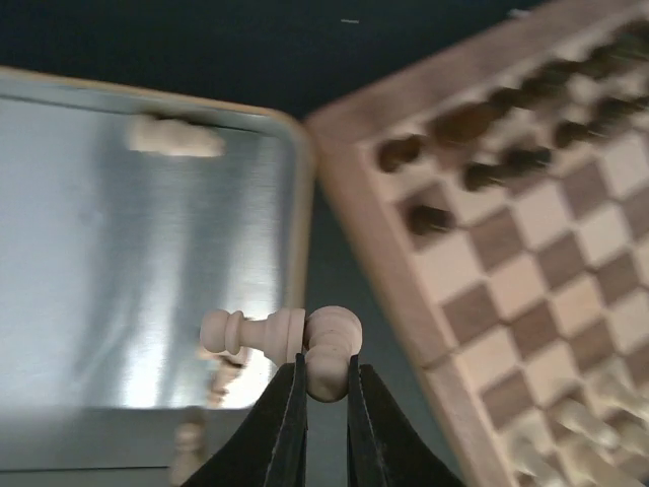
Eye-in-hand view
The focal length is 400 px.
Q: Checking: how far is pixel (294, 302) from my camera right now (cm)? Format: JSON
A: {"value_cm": 21.5}
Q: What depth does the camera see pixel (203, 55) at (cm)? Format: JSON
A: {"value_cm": 19.9}
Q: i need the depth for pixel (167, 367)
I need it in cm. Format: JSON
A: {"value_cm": 20.8}
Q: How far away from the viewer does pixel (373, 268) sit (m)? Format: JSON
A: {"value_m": 0.204}
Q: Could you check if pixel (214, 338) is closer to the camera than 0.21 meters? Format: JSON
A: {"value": true}
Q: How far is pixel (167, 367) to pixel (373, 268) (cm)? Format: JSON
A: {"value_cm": 11.9}
